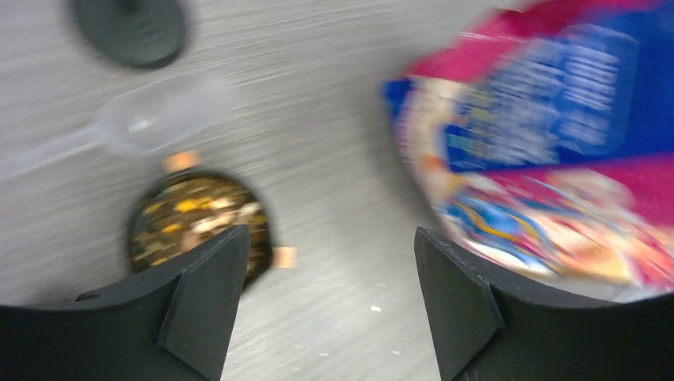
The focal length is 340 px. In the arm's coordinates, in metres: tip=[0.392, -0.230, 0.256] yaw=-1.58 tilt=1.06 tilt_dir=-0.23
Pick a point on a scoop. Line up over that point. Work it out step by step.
Scoop: at (155, 115)
Spot straight below the gripper: (250, 238)
Error right in the image ~ -0.100 m
Error up in the image ~ 0.123 m
Image right, in the arm's axes = (cos(yaw), sin(yaw)) = (cos(-1.58), sin(-1.58)) = (-0.009, -1.000)
Image up, in the arm's axes = (-sin(yaw), cos(yaw)) = (1.000, -0.009)
Move = error right * image right + error up * image up = -0.100 * (-0.009, -1.000) + 0.123 * (1.000, -0.009) = (0.124, 0.099) m
Target = tip + move = (0.392, -0.230) + (0.124, 0.099) = (0.516, -0.131) m
Distance to move = sqrt(0.124**2 + 0.099**2) = 0.159 m
Already lined up (within 0.02 m)? 0.159 >= 0.02, so no
